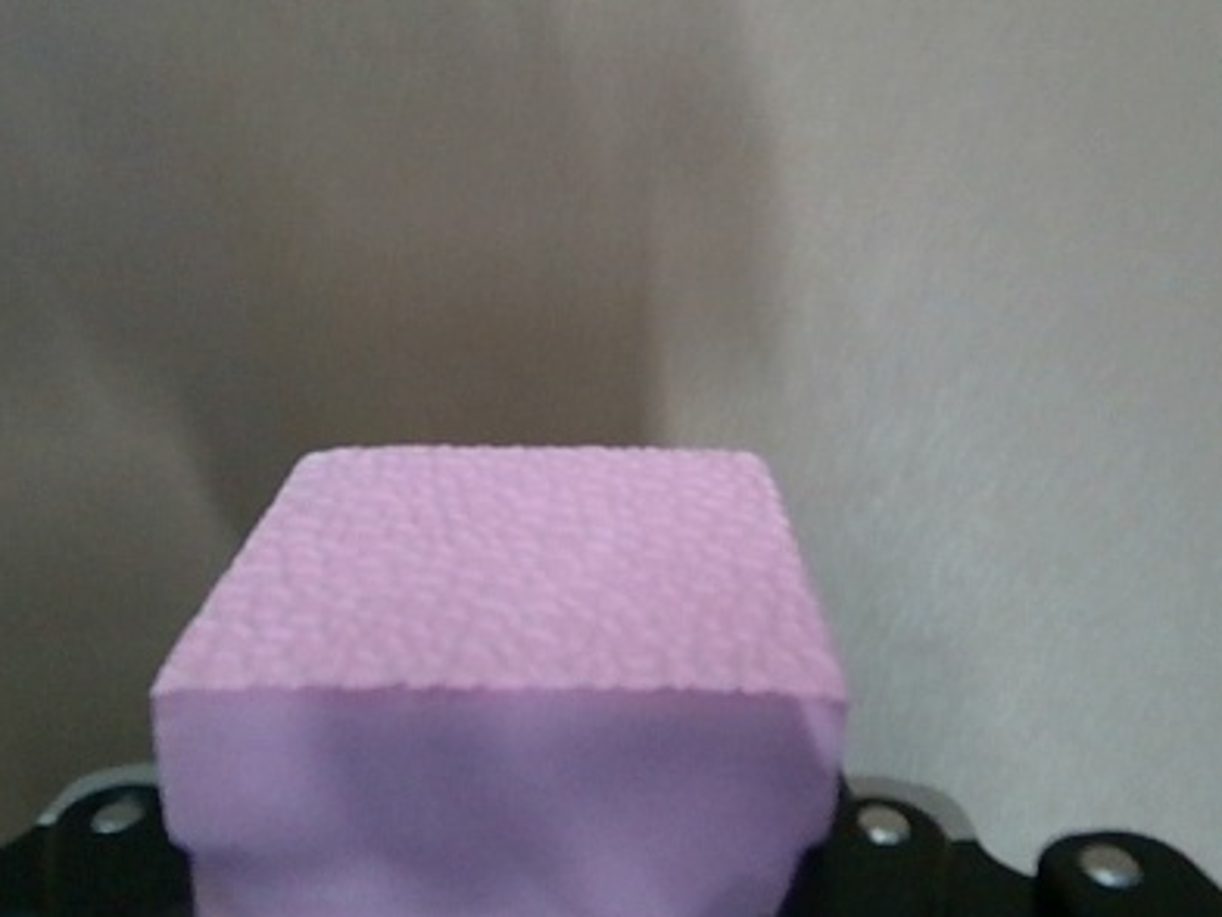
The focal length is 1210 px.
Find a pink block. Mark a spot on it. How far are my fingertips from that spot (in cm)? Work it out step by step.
Where the fingertips would meet: pixel (529, 748), depth: about 16.4 cm
Pink block: pixel (503, 706), depth: about 10.2 cm
Forward = object depth - fingertip depth = 10.2 - 16.4 = -6.2 cm
Right of the fingertips: about 0.2 cm
Down from the fingertips: about -2.7 cm
Distance = sqrt(forward^2 + right^2 + down^2) = sqrt((-6.2)^2 + 0.2^2 + (-2.7)^2) = 6.8 cm
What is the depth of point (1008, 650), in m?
0.204
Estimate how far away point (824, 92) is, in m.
0.181
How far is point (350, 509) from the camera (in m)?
0.134
